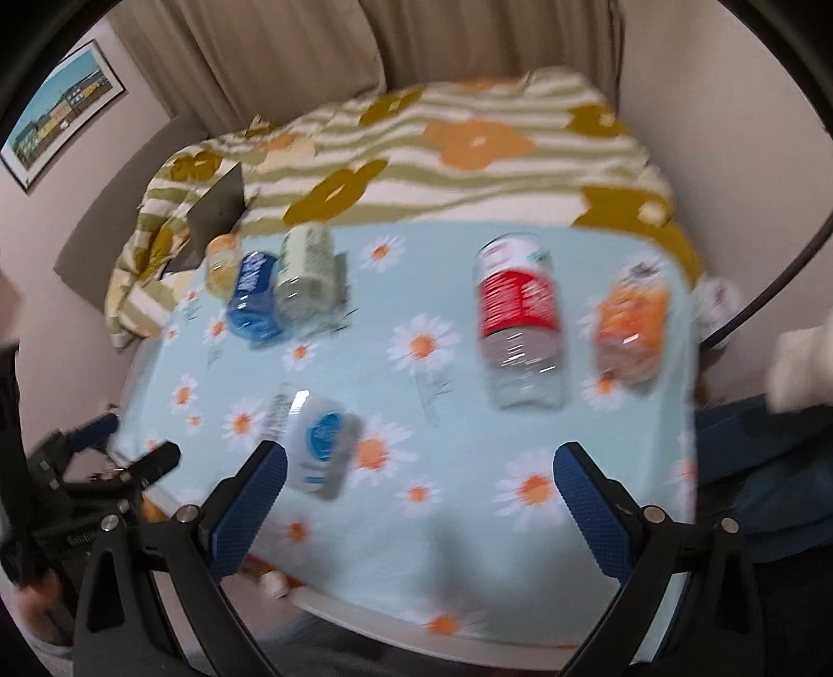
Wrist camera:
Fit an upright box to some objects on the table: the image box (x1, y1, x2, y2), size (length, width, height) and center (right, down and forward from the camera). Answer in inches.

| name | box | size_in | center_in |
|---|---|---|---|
| small orange bottle | [596, 264, 670, 384] | [3.4, 2.3, 2.3] | [6.7, -0.5, 8.6] |
| white plastic container | [475, 233, 566, 409] | [4.9, 2.5, 2.4] | [3.2, -0.6, 9.5] |

